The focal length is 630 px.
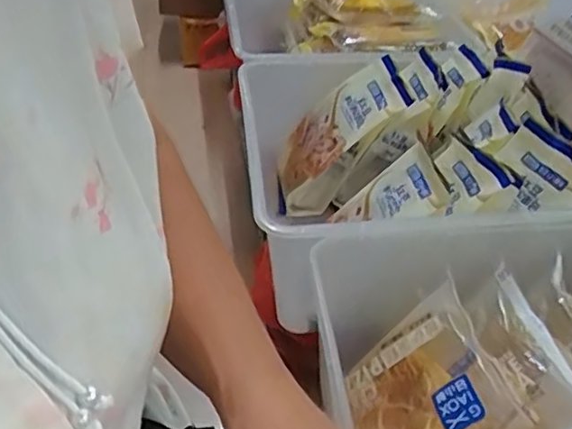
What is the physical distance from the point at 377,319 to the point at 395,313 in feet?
0.07

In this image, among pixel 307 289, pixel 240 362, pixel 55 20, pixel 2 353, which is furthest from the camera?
pixel 307 289

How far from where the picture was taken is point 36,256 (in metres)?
0.22

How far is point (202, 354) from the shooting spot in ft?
1.07

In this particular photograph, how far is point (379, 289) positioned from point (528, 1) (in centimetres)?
54.5

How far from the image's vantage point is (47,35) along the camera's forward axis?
9.69 inches

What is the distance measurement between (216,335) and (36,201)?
0.464 ft

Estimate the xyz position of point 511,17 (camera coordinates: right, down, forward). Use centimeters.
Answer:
(31.8, -27.9, 88.0)

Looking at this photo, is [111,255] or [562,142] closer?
[111,255]

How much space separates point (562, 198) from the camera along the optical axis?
0.54 meters

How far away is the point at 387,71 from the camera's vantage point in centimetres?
66.4

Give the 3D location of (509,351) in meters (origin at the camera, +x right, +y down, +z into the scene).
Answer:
(0.160, 0.098, 0.447)

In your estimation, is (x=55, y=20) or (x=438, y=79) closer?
(x=55, y=20)

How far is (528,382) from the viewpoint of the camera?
426mm

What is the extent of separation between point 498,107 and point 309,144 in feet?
0.67

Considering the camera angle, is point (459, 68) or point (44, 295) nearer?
point (44, 295)

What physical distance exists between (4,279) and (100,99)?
8.9 centimetres

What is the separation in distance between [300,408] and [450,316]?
0.633 ft

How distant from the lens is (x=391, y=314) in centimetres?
53.1

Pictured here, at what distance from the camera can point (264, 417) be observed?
30.3 cm

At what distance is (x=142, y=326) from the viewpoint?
26.8 cm

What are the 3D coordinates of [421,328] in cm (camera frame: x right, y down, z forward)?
(10.3, 8.6, 47.4)

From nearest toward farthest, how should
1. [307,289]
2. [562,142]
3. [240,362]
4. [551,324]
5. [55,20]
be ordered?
1. [55,20]
2. [240,362]
3. [551,324]
4. [562,142]
5. [307,289]
